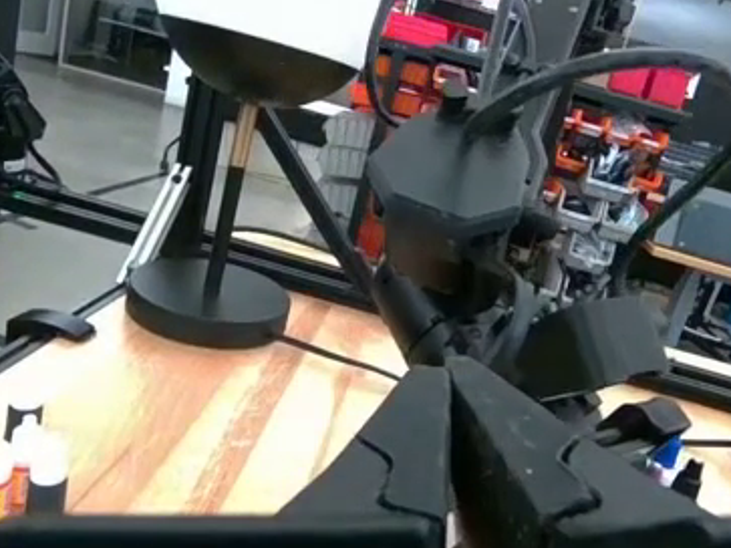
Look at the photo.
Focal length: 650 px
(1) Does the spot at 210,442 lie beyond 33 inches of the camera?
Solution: No.
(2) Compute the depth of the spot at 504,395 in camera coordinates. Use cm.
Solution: Depth: 8.9 centimetres.
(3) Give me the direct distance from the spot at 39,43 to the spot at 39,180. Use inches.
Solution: approx 186.5 inches
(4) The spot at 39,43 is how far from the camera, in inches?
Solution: Around 189.0 inches.
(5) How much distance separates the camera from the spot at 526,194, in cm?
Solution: Depth: 28.2 centimetres.
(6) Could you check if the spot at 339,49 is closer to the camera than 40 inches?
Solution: Yes.
